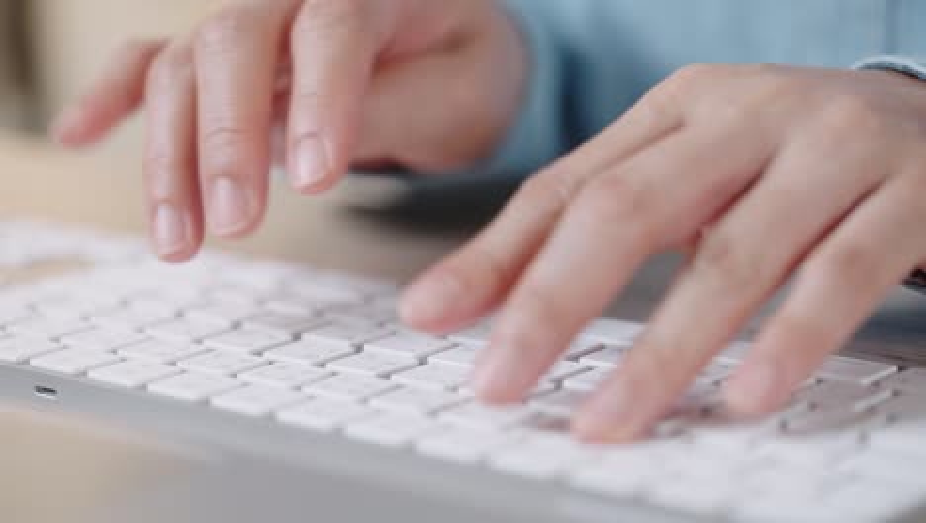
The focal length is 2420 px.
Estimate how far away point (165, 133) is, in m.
0.60
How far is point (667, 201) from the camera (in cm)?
49.1
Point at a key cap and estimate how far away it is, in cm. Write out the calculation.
Location: (463, 444)
Opposite edges: (416, 446), (515, 440)
Span in the image = √((515 − 416)² + (446 − 440)²) = 99 px
Physical span ≈ 1.8 cm
Distance from the camera = focal length × physical span / span in the image = 2420 × 1.8 / 99 = 44.0 cm
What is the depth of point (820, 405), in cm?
46.5
